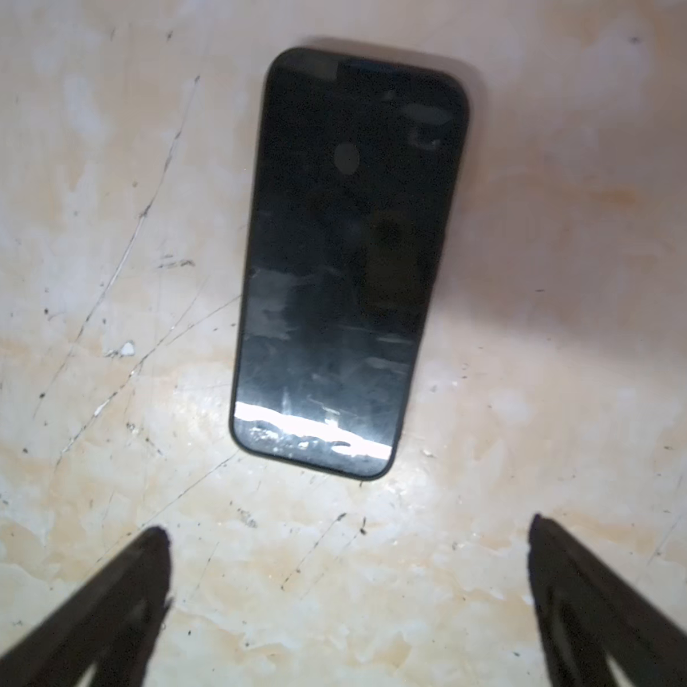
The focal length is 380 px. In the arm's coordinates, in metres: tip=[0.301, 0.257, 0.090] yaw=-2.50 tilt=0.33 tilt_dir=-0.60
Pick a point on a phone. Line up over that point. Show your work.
Phone: at (351, 262)
Where the gripper would land: (363, 433)
Error right in the image ≈ -0.004 m
Error up in the image ≈ 0.068 m
Image right, in the arm's axes = (cos(yaw), sin(yaw)) = (cos(-2.50), sin(-2.50)) = (-0.801, -0.598)
Image up, in the arm's axes = (-sin(yaw), cos(yaw)) = (0.598, -0.801)
Move = error right × image right + error up × image up = -0.004 × (-0.801, -0.598) + 0.068 × (0.598, -0.801) = (0.044, -0.052) m
Goal = tip + move = (0.301, 0.257) + (0.044, -0.052) = (0.345, 0.205) m
Distance to move = √(0.044² + (-0.052)²) = 0.068 m
Lined up before moving (within 0.02 m)? 0.068 ≥ 0.02, so no
